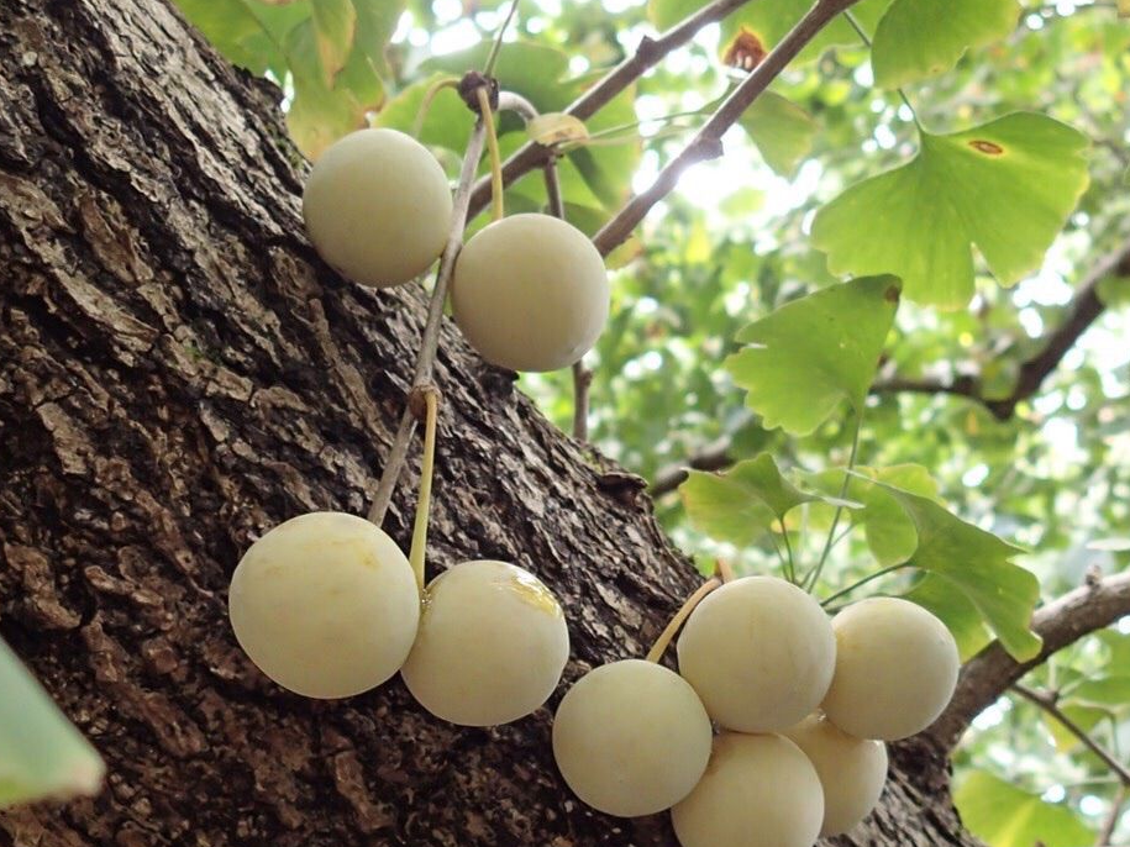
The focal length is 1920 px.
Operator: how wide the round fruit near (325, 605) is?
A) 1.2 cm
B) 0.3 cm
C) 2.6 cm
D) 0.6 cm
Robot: C
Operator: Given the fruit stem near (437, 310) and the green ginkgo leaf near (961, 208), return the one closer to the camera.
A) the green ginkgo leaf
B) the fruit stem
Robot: B
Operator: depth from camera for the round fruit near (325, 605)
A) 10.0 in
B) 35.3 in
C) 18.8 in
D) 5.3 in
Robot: A
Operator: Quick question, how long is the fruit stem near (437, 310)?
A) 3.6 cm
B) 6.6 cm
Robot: B
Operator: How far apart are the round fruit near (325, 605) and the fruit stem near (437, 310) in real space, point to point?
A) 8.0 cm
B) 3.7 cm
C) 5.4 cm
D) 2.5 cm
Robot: C
